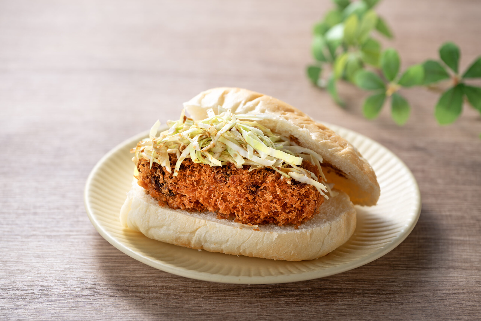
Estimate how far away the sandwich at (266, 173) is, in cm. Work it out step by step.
Opposite edges: (129, 191), (381, 191)
Real size ≈ 15.0 cm
Apparent size = 381 - 129 = 252 px
Focal length ≈ 1600 px
Depth = focal length * real size / apparent size = 1600 * 15.0 / 252 = 95.2 cm
